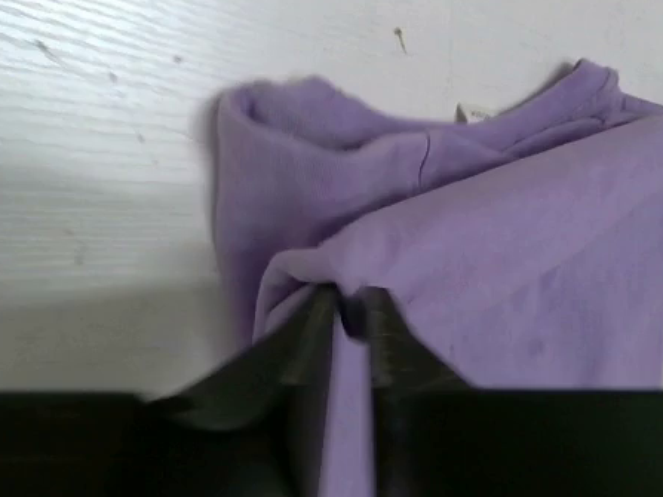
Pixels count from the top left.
By how much, and which way, is the lavender cloth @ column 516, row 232 off to the side of the gripper? No need to be exact.
Answer: right: 61 mm
Would a 80 mm advance of the TCP along its approach vector fall short of the lavender cloth? Reply YES or NO.
Answer: NO
